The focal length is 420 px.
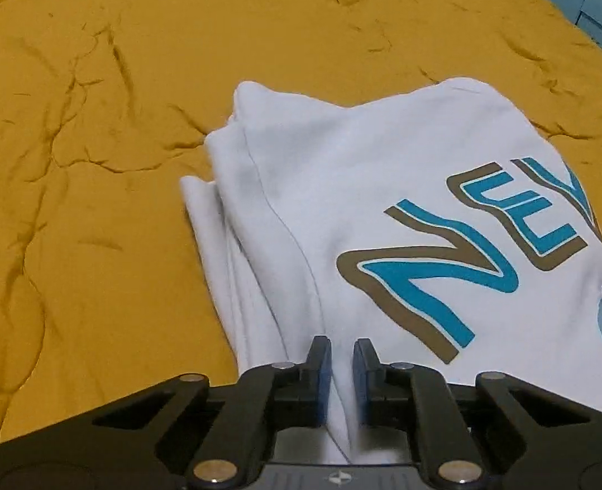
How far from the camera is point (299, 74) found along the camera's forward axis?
1.131 feet

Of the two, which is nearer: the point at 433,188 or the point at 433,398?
the point at 433,398

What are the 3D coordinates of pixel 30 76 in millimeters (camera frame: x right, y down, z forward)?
(-255, -155, 305)

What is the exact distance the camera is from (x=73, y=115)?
276mm

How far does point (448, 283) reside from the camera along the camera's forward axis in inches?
6.53

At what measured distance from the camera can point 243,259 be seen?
17.2cm

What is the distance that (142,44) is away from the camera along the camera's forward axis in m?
0.358

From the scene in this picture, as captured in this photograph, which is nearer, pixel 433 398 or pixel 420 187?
pixel 433 398

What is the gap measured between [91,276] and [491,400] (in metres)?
0.174

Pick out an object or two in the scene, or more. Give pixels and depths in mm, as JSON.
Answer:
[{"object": "yellow bedspread", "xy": [58, 129], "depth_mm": 263}, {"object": "white T-shirt", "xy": [393, 191], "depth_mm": 207}]

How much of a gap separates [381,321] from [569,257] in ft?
0.370

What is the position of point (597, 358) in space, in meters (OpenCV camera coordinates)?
(0.130, 0.051, 0.145)

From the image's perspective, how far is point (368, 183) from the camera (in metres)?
0.211

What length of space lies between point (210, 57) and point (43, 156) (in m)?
0.181

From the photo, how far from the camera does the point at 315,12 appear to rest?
0.461m

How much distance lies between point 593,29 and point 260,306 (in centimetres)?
221.1

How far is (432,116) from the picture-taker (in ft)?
0.870

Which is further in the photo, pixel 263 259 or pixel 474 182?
pixel 474 182
